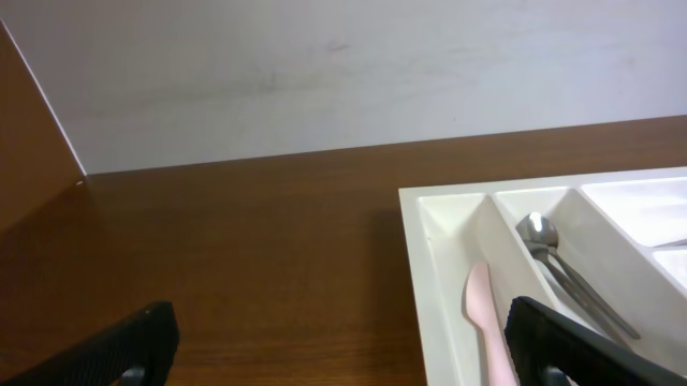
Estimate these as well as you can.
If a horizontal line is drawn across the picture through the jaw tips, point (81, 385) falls below it.
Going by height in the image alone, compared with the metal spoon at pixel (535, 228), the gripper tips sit lower.
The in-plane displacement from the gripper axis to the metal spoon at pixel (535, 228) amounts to 7.6 inches to the right and 4.5 inches down.
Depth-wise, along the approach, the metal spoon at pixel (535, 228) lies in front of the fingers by 9.1 inches.
